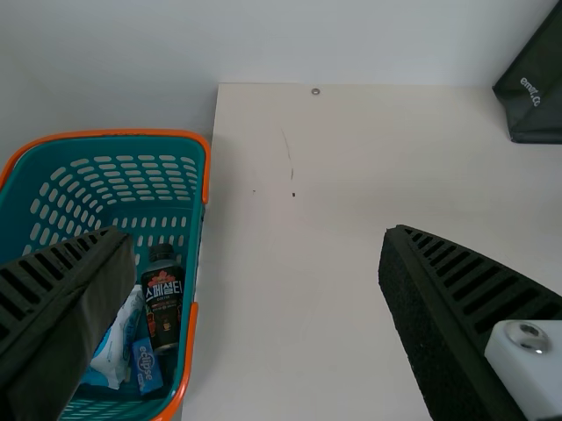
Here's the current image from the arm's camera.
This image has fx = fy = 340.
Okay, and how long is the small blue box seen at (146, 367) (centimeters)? 7.5
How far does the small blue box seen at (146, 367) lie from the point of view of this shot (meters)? 0.501
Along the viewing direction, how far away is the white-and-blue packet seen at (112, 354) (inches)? 19.0
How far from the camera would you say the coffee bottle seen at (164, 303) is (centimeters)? 49.9
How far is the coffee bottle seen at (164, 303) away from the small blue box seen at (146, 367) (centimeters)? 10.0
